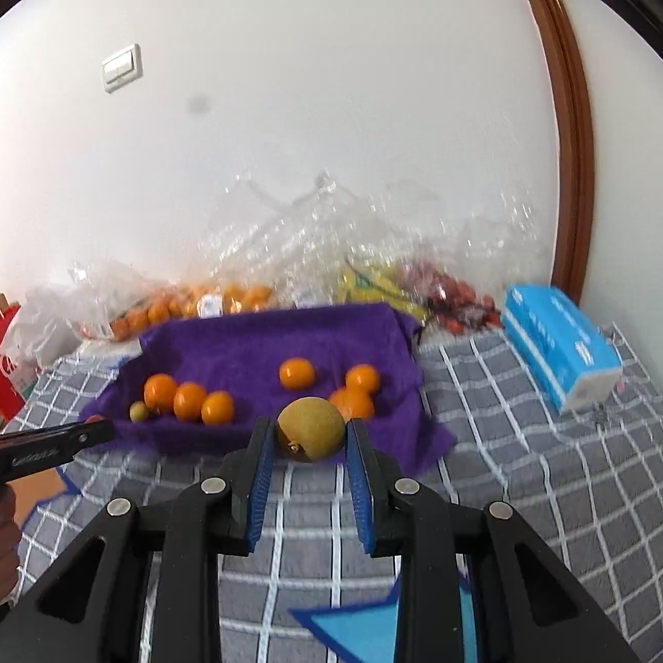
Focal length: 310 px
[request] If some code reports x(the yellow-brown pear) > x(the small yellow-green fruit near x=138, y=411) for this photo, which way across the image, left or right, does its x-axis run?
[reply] Right.
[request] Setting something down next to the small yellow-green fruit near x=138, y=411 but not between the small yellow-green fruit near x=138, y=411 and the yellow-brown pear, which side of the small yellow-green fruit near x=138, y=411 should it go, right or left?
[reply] Left.
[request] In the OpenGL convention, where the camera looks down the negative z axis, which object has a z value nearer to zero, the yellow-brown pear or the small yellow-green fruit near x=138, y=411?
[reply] The yellow-brown pear.
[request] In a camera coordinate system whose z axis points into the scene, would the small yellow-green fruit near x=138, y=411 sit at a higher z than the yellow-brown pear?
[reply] Yes.
